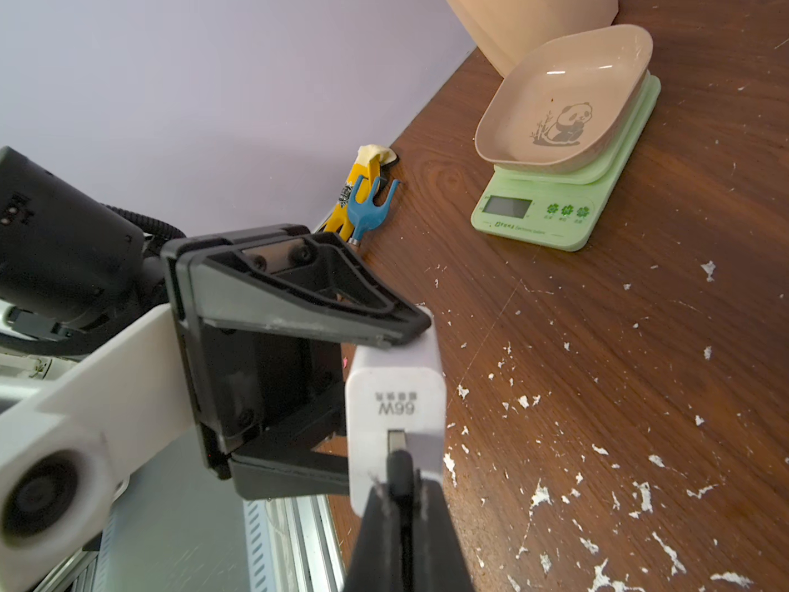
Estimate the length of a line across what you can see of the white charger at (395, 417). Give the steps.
Physical span ~ 2.8 cm
Edges: (346, 420), (445, 415)
Span in pixels = sqrt((445 - 346)**2 + (420 - 415)**2) = 99 px
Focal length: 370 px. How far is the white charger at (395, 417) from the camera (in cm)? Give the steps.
Depth = focal length * physical span / span in pixels = 370 * 2.8 / 99 = 10.5 cm
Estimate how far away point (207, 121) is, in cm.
55.4
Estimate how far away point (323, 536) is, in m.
0.389
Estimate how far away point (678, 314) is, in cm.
27.6
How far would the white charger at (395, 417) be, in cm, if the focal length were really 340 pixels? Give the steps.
Depth = focal length * physical span / span in pixels = 340 * 2.8 / 99 = 9.6 cm
